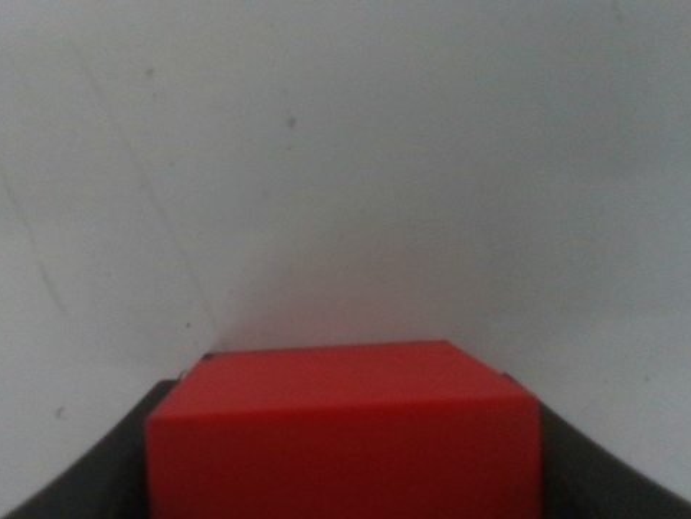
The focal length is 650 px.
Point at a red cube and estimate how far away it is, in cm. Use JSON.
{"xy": [382, 431], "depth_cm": 9.2}
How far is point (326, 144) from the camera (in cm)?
13.8
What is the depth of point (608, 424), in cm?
14.7
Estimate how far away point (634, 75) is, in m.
0.143
